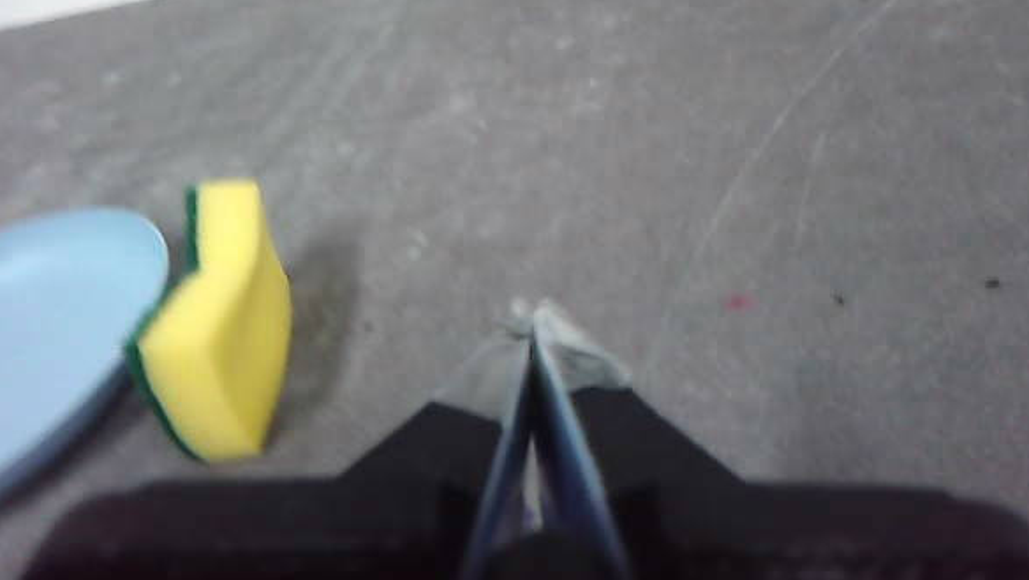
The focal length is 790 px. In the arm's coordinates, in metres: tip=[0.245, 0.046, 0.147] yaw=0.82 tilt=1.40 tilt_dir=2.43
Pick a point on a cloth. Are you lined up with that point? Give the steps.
Cloth: at (222, 325)
Where the gripper would land, going straight down: below the image
Error right in the image ≈ -0.128 m
Error up in the image ≈ 0.116 m
Image right, in the arm's axes = (cos(yaw), sin(yaw)) = (cos(0.82), sin(0.82)) = (0.682, 0.731)
Image up, in the arm's axes = (-sin(yaw), cos(yaw)) = (-0.731, 0.682)
Move = error right * image right + error up * image up = -0.128 * (0.682, 0.731) + 0.116 * (-0.731, 0.682) = (-0.172, -0.014) m
New position = tip + move = (0.245, 0.046) + (-0.172, -0.014) = (0.073, 0.032) m
Length of the move = sqrt((-0.172)^2 + (-0.014)^2) = 0.173 m
Lined up (within 0.02 m)? 0.173 >= 0.02, so no
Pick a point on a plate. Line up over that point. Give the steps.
Plate: at (36, 337)
Where the gripper would land, going straight down: below the image
Error right in the image ≈ -0.275 m
Error up in the image ≈ 0.193 m
Image right, in the arm's axes = (cos(yaw), sin(yaw)) = (cos(0.82), sin(0.82)) = (0.682, 0.731)
Image up, in the arm's axes = (-sin(yaw), cos(yaw)) = (-0.731, 0.682)
Move = error right * image right + error up * image up = -0.275 * (0.682, 0.731) + 0.193 * (-0.731, 0.682) = (-0.329, -0.069) m
New position = tip + move = (0.245, 0.046) + (-0.329, -0.069) = (-0.084, -0.023) m
Length of the move = sqrt((-0.329)^2 + (-0.069)^2) = 0.336 m
Lined up already (within 0.02 m)? 0.336 >= 0.02, so no
